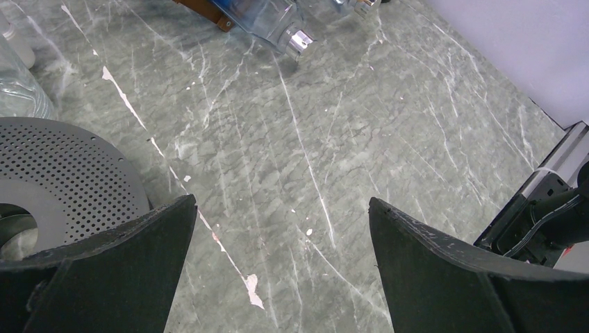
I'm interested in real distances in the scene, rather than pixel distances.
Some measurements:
Measure the straight-line distance from point (x=386, y=153) to point (x=23, y=140). A rough figure will do.
Roughly 38 cm in a straight line.
Point (x=386, y=153) is less than 20 cm from camera, true? Yes or no?
no
Quick one: point (x=510, y=237) or point (x=60, y=254), which is farther out from the camera?
Point (x=510, y=237) is the more distant one.
